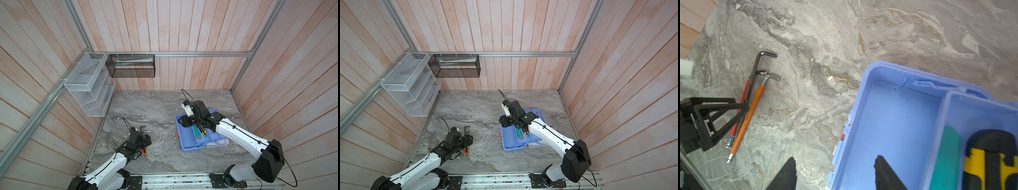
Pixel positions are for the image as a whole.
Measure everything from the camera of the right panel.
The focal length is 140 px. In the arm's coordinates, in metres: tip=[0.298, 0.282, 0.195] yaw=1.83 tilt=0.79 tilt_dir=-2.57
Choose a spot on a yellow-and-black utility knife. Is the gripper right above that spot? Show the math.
Yellow-and-black utility knife: at (991, 168)
Going straight down, the gripper lands at: (860, 140)
Gap right in the picture ≈ 0.131 m
Gap up in the picture ≈ -0.014 m
Picture right, in the arm's axes = (cos(yaw), sin(yaw)) = (cos(1.83), sin(1.83)) = (-0.256, 0.967)
Picture up, in the arm's axes = (-sin(yaw), cos(yaw)) = (-0.967, -0.256)
Move = gap right · picture right + gap up · picture up = 0.131 · (-0.256, 0.967) + (-0.014) · (-0.967, -0.256) = (-0.020, 0.130) m
New position = tip + move = (0.298, 0.282) + (-0.020, 0.130) = (0.278, 0.412) m
Length of the move = √((-0.020)² + 0.130²) = 0.132 m
Lined up (within 0.02 m)? 0.132 ≥ 0.02, so no
